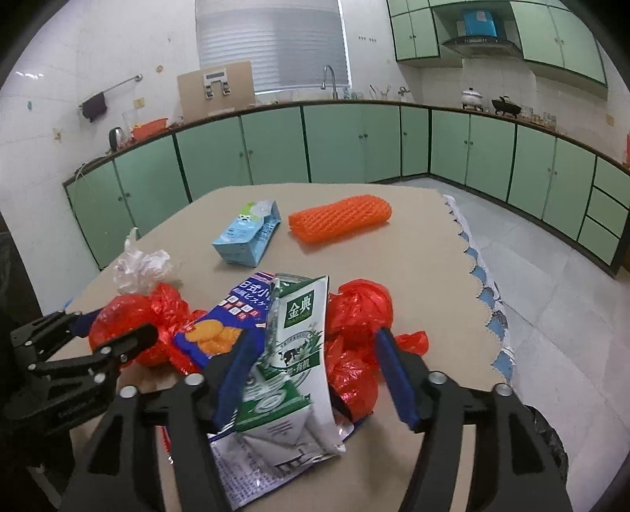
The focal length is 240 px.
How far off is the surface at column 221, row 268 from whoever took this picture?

0.269 meters.

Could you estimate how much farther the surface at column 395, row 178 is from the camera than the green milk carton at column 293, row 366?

1.932 meters.

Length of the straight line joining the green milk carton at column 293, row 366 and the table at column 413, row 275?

0.160 meters.

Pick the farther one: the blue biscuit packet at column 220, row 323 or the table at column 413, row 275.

The table.

